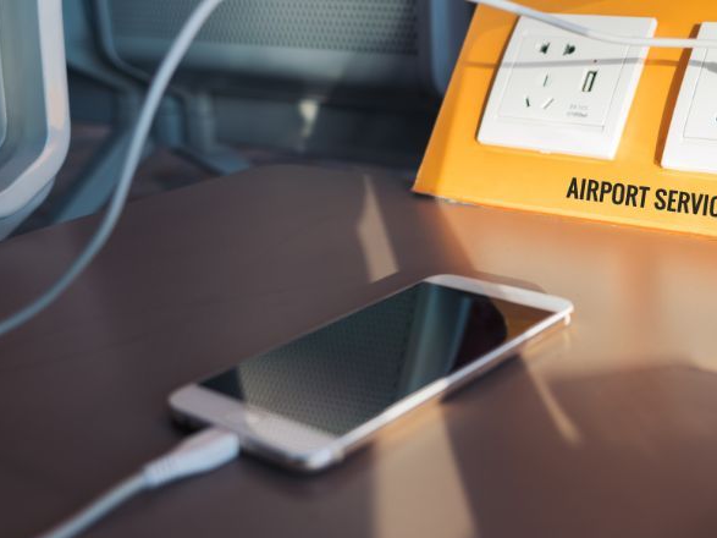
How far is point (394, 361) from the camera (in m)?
0.371
